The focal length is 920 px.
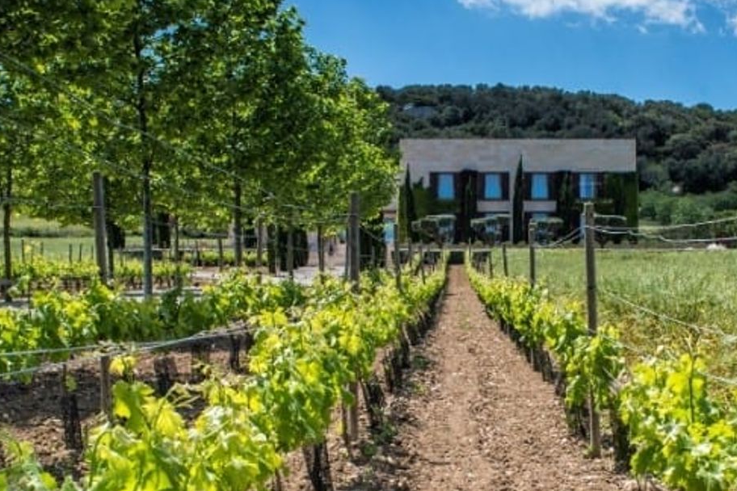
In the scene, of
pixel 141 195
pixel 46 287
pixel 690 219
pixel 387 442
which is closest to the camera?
pixel 387 442

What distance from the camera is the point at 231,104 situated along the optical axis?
1503 centimetres

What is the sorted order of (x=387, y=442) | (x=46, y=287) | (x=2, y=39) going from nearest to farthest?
(x=387, y=442)
(x=2, y=39)
(x=46, y=287)

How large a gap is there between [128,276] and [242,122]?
9744 mm

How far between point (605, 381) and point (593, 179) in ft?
153

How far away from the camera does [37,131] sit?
13669mm

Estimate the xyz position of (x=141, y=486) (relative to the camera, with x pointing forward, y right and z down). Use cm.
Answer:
(266, -64, 69)

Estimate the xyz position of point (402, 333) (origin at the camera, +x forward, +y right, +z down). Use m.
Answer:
(12.32, 0.48, 1.19)

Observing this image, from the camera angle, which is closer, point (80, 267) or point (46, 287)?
point (46, 287)

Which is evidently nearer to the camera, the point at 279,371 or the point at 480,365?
the point at 279,371

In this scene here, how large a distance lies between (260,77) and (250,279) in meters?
4.15

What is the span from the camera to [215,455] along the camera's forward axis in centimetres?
334

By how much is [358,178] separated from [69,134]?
18.2 metres

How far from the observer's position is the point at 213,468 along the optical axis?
10.8 feet

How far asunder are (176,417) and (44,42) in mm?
7989

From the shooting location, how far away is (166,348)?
9560 millimetres

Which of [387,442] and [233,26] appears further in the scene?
[233,26]

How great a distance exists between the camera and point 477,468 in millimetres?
6589

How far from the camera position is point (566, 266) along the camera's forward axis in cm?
2306

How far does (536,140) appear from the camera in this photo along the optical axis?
174 ft

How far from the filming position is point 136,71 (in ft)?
43.4

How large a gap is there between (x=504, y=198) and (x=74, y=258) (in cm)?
2315

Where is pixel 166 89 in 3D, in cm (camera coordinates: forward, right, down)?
(1337, -279, -216)
